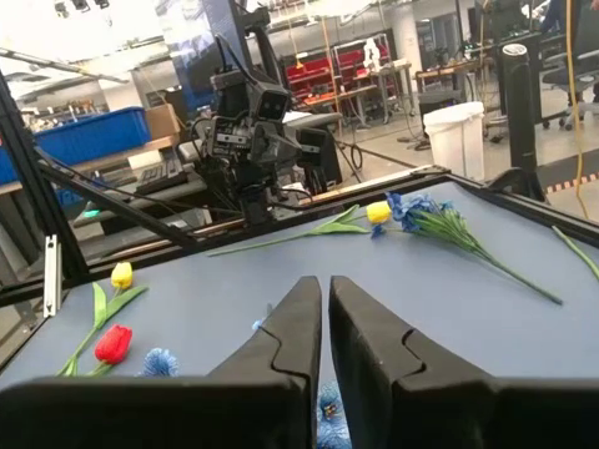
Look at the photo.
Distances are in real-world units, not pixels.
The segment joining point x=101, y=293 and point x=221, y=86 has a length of 392 mm.
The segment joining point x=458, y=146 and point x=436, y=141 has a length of 184 mm.
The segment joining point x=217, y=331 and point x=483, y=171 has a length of 3515 mm.
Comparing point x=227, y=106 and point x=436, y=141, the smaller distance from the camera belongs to point x=227, y=106.
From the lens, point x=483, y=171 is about 3510 mm away.
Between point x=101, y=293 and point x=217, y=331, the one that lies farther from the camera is point x=101, y=293.
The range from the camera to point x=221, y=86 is 622 mm.
